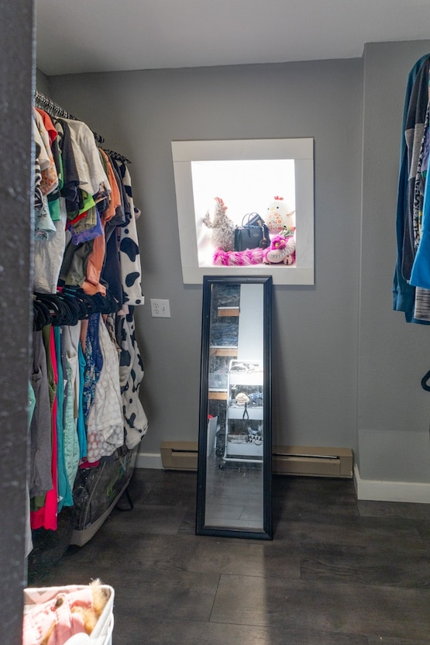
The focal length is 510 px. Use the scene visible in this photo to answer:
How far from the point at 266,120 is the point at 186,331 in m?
1.27

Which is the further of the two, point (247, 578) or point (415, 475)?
point (415, 475)

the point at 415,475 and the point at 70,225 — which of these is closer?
the point at 70,225

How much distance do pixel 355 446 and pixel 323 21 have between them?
2205 millimetres

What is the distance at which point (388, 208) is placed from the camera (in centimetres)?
260

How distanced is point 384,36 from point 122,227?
1.53m

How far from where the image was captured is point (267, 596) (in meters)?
2.00

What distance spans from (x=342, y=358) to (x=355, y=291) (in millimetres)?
395

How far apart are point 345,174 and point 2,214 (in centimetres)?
274

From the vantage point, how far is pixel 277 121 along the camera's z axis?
272 centimetres

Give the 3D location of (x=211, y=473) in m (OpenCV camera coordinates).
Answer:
(-0.02, 0.80, 2.69)

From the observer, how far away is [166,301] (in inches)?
119

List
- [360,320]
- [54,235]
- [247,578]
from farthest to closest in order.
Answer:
1. [360,320]
2. [247,578]
3. [54,235]

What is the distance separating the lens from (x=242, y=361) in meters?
2.85

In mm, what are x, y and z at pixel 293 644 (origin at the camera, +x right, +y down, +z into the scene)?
(268, 1104, 1754)

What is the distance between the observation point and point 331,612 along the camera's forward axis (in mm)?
1901

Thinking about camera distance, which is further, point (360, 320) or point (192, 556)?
point (360, 320)

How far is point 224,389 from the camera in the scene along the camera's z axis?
2816 millimetres

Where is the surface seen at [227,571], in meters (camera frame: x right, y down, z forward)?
(0.05, 1.06, 2.17)

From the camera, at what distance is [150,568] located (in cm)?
219

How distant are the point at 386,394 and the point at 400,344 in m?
0.28

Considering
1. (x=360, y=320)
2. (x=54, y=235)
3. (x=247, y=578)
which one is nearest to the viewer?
(x=54, y=235)

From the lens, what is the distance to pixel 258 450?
8.97 feet
